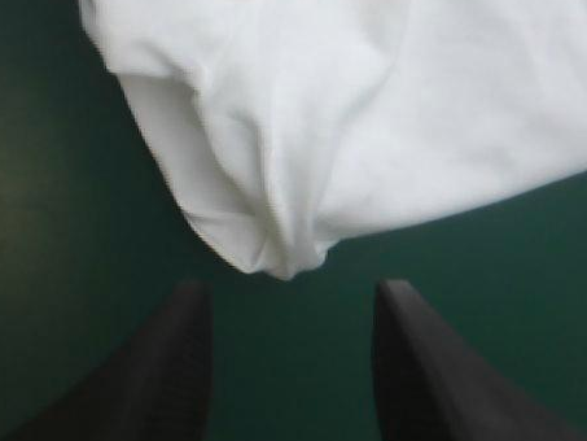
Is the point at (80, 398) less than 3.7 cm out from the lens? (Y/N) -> N
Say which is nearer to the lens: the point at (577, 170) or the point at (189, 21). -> The point at (189, 21)
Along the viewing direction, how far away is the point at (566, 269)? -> 21.7 cm
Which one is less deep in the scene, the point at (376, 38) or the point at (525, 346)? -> The point at (376, 38)
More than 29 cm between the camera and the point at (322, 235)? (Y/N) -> N
